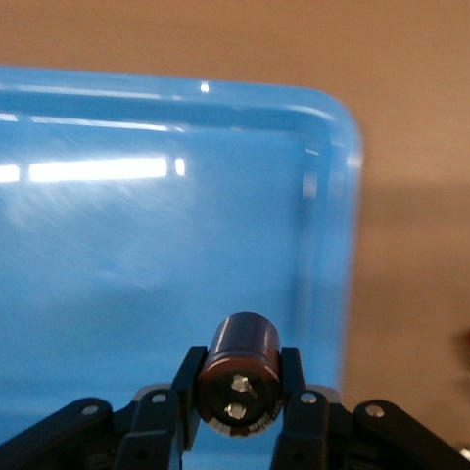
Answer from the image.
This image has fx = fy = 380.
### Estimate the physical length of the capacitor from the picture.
Around 4.8cm.

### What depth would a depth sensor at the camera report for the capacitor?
Around 12.8cm.

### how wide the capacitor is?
Around 2.7cm.

